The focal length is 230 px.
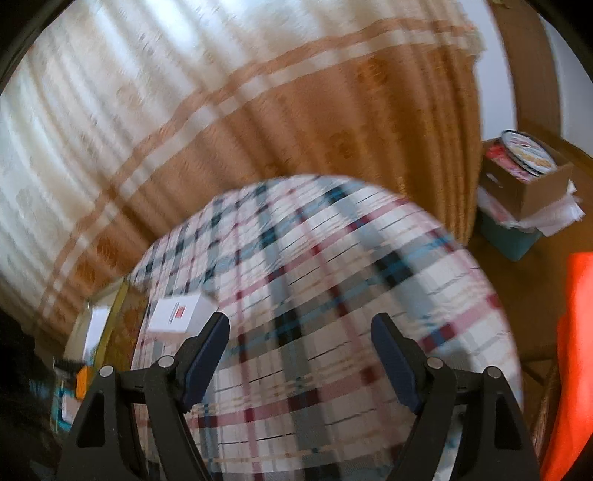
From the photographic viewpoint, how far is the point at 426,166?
1.553ft

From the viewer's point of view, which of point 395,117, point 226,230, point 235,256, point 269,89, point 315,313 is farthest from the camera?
point 395,117

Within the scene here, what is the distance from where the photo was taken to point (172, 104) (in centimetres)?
28.3

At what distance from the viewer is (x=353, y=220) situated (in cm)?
18.5

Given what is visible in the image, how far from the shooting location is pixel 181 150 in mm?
349

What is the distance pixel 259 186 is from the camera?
322 millimetres

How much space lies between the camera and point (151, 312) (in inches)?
10.08

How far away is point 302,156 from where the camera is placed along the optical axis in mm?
416

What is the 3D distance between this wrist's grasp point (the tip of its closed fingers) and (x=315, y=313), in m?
0.02

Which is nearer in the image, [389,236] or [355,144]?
[389,236]

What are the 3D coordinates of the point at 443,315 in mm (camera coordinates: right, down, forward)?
(79, 33, 103)

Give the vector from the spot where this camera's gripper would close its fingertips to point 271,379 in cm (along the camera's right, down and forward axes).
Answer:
(-1.9, 4.5, 0.3)

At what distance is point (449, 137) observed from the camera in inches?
15.73

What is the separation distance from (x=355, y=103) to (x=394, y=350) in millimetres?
487

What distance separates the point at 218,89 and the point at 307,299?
40.4 centimetres

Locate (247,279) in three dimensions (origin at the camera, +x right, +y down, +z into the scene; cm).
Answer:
(-4.8, 2.3, 20.9)

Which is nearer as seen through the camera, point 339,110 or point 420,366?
point 420,366

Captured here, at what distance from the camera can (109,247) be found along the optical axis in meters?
0.45

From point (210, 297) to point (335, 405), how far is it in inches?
6.52

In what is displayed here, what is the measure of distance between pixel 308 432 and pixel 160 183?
1.507ft

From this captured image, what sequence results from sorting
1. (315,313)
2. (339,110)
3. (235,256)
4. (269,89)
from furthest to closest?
(339,110) > (269,89) > (235,256) > (315,313)

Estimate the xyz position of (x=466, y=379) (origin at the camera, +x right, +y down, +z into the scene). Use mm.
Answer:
(66, 49, 61)

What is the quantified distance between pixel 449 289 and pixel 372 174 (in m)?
0.48

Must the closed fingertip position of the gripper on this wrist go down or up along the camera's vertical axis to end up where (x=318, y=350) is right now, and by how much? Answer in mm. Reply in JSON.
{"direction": "down", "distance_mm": 22}

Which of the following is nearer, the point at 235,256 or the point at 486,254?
the point at 235,256

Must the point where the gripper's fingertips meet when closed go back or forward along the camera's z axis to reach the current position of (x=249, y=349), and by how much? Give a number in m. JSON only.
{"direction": "forward", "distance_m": 0.028}

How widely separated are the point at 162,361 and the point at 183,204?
16.18 inches
